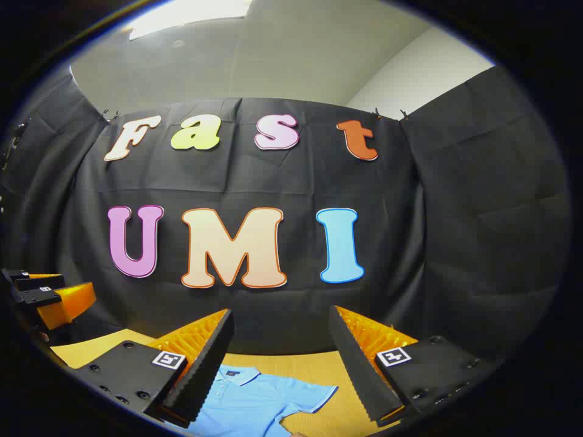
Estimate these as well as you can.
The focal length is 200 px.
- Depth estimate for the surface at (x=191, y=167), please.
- 66.6 cm.
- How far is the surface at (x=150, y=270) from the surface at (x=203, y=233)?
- 25.5 cm.
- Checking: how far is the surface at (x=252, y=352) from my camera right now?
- 53.6 cm.
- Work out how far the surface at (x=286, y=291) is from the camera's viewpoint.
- 60.4 cm.
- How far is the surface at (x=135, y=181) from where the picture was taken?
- 57.9 cm.
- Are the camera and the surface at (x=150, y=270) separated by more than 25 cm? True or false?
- True.
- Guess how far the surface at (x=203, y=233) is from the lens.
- 58.9 cm.
